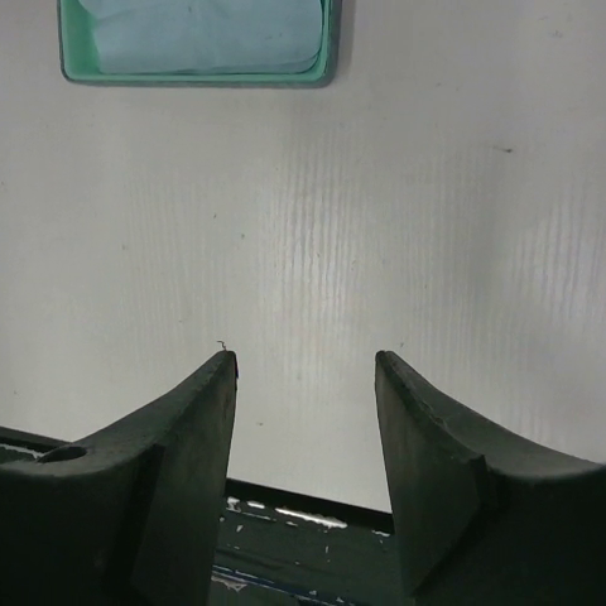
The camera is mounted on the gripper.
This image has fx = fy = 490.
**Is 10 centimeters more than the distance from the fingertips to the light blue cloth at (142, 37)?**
Nope

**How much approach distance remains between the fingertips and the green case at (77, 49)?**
8.2 inches

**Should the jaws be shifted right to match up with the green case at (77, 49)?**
Nope

